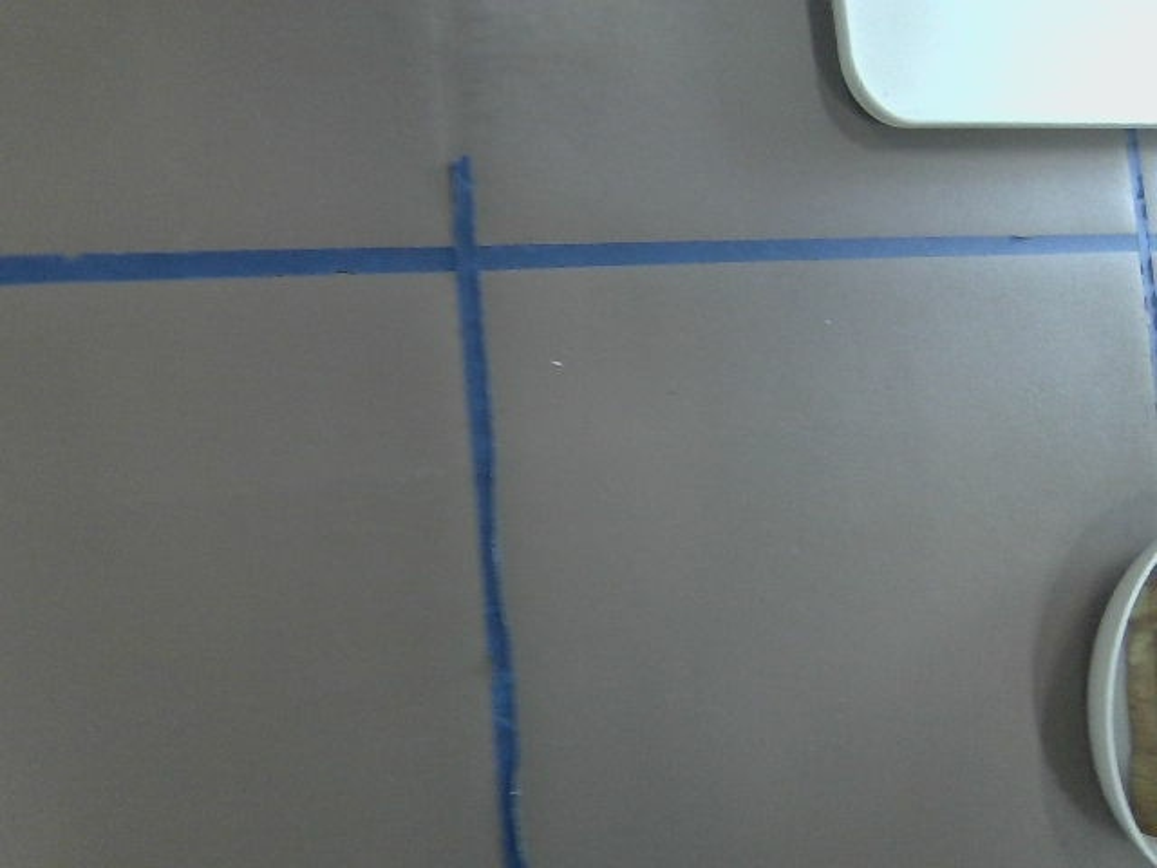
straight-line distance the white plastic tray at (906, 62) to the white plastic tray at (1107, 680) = 13 inches
